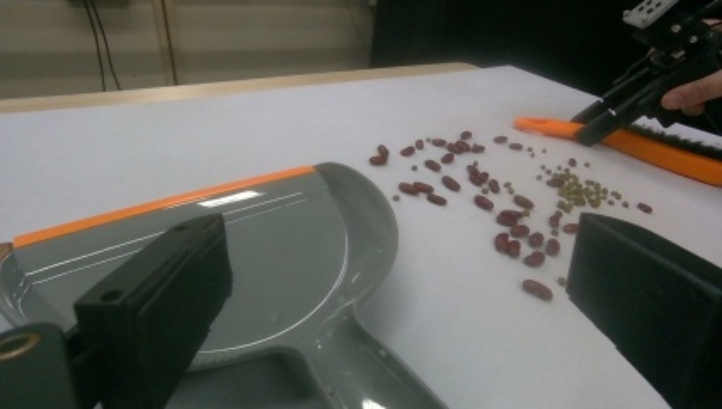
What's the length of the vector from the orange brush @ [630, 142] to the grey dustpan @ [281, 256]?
39.7cm
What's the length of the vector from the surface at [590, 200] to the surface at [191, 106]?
36.8cm
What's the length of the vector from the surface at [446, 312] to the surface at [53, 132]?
31.9cm
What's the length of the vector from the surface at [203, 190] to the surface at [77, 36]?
122.0cm
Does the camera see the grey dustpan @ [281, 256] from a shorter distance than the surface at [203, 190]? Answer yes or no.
yes
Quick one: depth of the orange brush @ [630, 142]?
39.5cm
